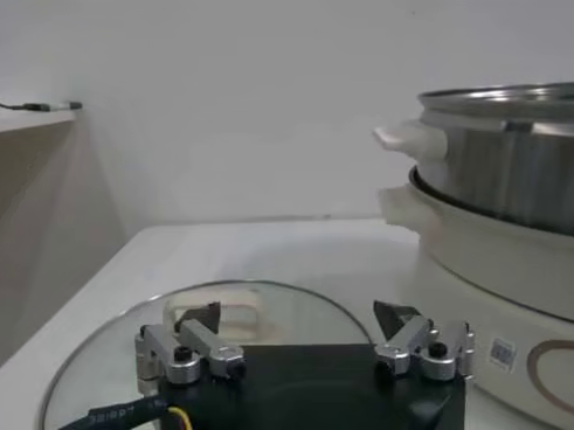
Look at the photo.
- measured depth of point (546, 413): 25.6 cm
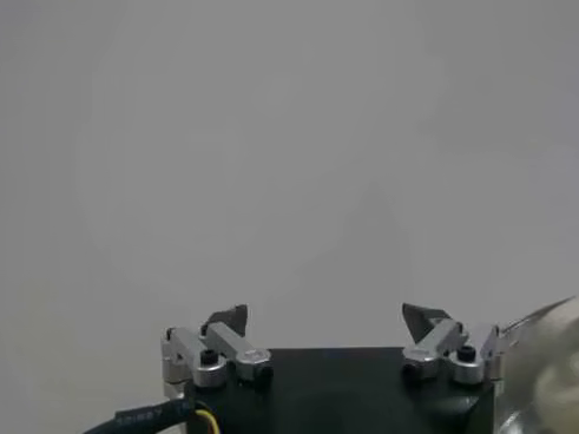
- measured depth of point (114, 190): 41.9 cm
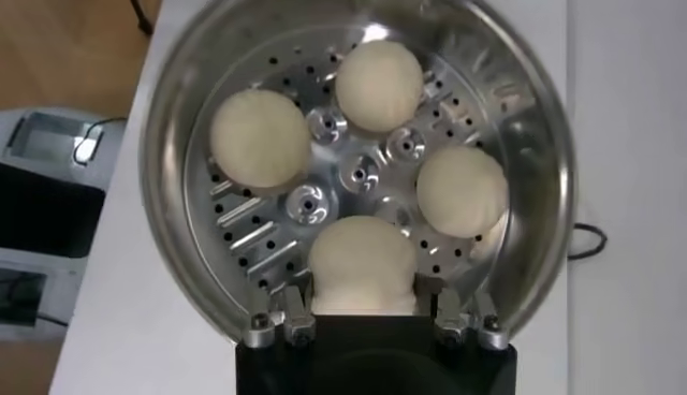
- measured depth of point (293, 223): 28.1 cm
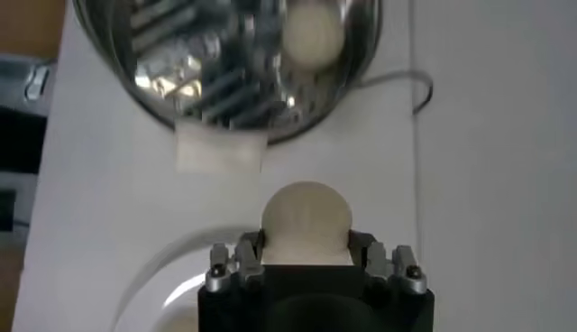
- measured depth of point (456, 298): 52.4 cm
